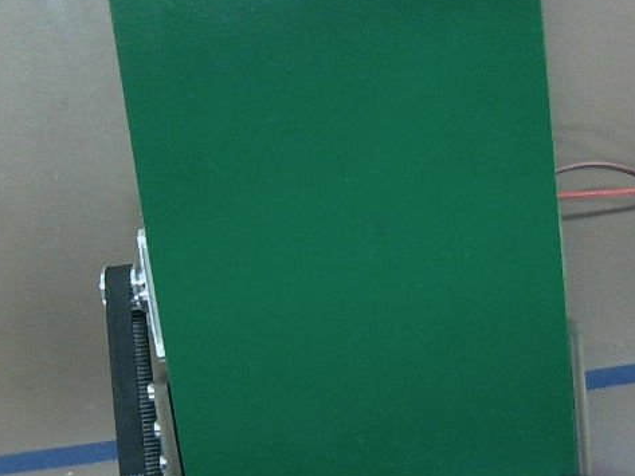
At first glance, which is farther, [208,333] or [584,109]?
[584,109]

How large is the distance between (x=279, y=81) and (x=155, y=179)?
0.181 ft

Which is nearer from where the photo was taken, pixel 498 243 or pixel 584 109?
pixel 498 243

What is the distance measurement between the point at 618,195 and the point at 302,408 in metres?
0.188

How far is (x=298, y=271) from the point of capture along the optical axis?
0.223 m

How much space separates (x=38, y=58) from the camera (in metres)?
0.284

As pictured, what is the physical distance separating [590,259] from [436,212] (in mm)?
122

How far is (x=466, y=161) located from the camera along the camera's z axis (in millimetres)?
221

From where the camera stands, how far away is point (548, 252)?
22.4 cm

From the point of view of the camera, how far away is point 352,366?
226 mm

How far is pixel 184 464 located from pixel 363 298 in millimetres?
90

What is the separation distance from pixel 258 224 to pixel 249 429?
0.249 feet

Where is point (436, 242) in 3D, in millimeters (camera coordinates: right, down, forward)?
(43, 1, 224)

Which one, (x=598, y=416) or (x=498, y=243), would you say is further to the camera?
(x=598, y=416)

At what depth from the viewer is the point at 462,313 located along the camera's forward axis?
8.89 inches

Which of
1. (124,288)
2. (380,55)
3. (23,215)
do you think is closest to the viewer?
(380,55)

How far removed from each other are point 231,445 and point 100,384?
0.101 metres

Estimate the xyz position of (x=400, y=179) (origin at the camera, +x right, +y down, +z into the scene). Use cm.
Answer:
(3.0, -2.1, 22.1)

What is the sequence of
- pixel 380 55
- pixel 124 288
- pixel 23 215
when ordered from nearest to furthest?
pixel 380 55
pixel 124 288
pixel 23 215

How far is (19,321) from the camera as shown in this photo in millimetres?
292

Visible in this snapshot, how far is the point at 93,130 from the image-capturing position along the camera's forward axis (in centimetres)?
28.7

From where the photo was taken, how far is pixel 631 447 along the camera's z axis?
0.310m

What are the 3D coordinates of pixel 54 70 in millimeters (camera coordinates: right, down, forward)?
(-119, -76, 285)
